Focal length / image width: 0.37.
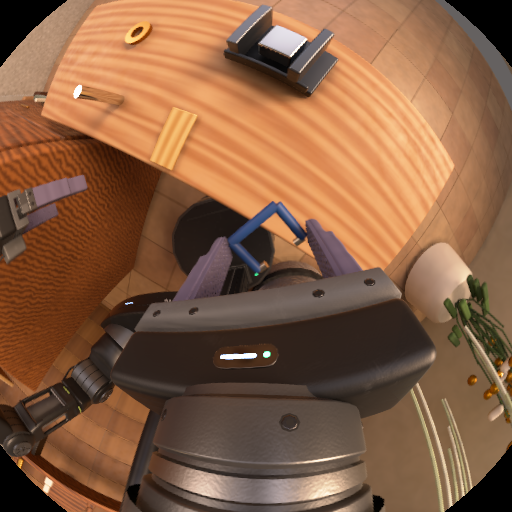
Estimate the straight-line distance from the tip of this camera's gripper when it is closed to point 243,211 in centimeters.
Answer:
19.6

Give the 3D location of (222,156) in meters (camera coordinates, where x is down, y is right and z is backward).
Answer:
(-0.183, -0.062, -0.316)

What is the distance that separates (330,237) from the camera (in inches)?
5.04

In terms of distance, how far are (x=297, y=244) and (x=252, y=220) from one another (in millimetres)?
48

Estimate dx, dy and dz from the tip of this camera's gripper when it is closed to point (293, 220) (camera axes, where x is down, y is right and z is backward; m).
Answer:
(-0.015, 0.022, 0.019)

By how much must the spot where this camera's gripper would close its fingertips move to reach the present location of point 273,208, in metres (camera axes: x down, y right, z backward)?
(-0.025, 0.004, 0.024)

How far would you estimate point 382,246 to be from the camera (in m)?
0.38

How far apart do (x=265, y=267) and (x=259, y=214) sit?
54 mm

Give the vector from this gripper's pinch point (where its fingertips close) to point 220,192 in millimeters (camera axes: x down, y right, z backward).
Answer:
(-105, -79, -164)

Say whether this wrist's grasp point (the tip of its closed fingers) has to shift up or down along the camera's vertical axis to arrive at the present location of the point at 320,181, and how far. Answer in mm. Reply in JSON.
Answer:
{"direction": "up", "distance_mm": 123}

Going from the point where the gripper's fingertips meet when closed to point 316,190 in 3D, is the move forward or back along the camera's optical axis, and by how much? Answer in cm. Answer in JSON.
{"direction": "forward", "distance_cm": 15.1}

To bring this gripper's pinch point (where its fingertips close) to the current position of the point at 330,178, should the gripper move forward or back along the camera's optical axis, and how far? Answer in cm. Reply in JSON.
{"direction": "forward", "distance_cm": 13.7}

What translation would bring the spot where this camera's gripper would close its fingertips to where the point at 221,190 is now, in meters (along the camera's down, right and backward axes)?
(-0.109, -0.077, -0.162)

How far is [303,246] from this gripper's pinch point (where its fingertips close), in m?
0.22

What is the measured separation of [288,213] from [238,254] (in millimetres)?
61

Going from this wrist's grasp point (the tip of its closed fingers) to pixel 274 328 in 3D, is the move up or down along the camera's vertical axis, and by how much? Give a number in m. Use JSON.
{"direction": "down", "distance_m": 0.039}

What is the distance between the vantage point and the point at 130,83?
229 mm

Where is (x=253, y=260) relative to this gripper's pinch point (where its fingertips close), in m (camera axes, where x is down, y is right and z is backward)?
(0.021, -0.013, -0.004)

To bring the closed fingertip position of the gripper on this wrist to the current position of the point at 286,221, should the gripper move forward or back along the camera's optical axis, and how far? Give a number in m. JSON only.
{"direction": "back", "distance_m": 0.019}

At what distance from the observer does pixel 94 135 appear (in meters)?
0.28
